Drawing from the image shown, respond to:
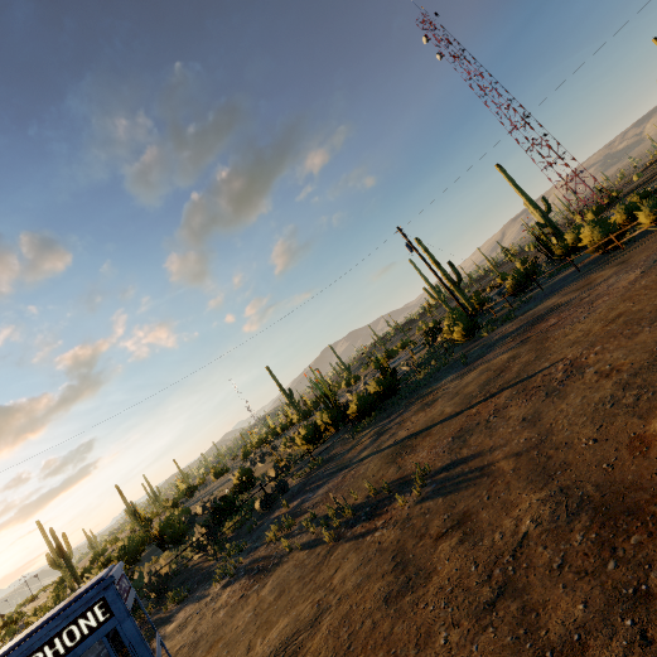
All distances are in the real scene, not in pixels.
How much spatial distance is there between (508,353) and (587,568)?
11.5 metres

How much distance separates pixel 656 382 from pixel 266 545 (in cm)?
1104

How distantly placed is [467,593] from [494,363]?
1105 centimetres

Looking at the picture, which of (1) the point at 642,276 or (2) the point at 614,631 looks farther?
(1) the point at 642,276

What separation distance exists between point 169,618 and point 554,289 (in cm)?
2237

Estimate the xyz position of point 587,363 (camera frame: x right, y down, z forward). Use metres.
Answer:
(5.53, 0.73, 8.72)

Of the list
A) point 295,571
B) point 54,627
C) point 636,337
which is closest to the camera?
point 54,627

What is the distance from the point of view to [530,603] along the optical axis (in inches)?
166

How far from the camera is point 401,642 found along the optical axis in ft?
16.2

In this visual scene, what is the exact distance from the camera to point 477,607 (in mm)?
4613

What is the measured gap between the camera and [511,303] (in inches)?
1104

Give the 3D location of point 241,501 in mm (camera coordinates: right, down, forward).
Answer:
(-4322, 8524, 20673)

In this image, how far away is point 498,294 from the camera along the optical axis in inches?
1484

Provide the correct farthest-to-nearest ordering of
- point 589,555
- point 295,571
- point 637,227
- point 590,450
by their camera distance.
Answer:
point 637,227 > point 295,571 > point 590,450 > point 589,555

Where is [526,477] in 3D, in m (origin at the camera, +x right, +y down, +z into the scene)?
(3.05, 2.27, 6.39)

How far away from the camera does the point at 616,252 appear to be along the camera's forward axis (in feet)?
66.0

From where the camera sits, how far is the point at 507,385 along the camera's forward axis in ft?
37.0

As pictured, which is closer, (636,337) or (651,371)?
(651,371)

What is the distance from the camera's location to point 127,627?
298 centimetres

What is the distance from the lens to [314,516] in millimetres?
11951

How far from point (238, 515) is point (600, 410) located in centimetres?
1692

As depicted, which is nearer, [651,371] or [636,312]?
[651,371]

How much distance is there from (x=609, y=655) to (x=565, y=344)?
9179mm
